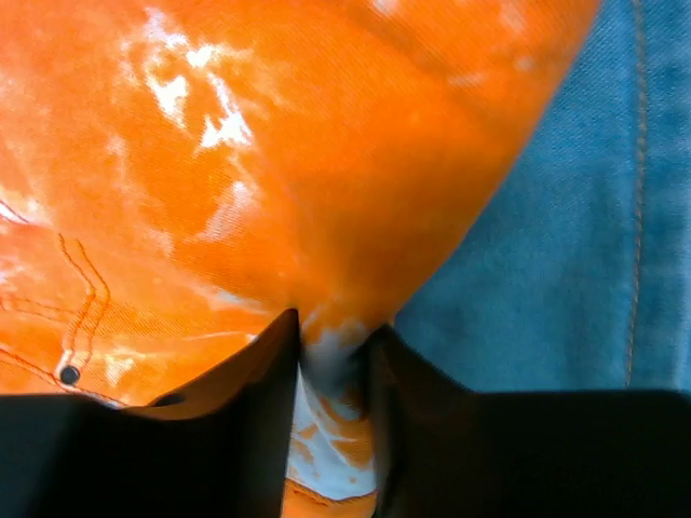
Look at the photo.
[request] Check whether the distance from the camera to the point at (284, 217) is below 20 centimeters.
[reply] Yes
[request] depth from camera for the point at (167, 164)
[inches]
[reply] 5 inches, roughly.
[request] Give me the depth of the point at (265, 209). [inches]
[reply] Close to 5 inches.
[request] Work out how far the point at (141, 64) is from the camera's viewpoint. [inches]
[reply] Approximately 5 inches.
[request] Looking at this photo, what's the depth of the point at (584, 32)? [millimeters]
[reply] I'd say 105 millimeters.
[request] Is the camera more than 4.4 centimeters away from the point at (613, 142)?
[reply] Yes
